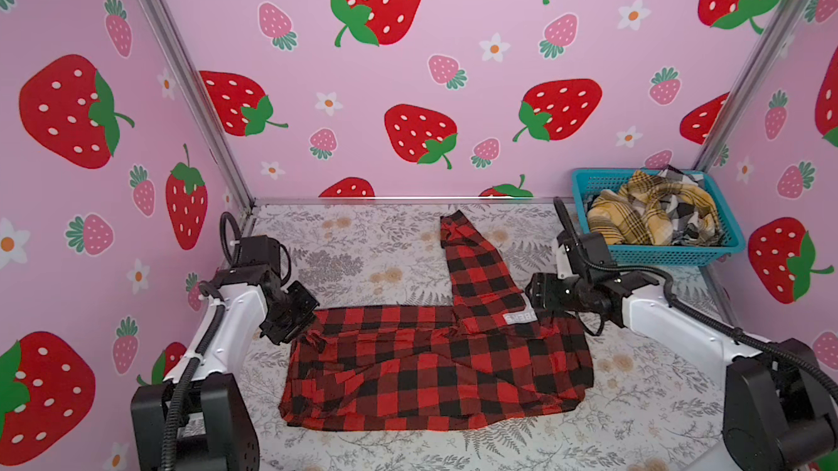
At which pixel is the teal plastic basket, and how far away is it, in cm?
(663, 216), 106.9 cm
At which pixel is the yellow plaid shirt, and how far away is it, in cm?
(648, 211), 107.7 cm
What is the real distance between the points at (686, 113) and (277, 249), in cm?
95.9
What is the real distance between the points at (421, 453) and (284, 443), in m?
0.253
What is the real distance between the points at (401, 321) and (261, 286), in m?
0.411
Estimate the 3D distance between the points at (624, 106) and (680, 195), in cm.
25.1
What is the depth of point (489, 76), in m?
0.998
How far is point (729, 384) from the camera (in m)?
0.471
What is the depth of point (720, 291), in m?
1.116
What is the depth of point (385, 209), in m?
1.223
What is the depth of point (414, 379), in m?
0.895
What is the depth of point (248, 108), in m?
1.055
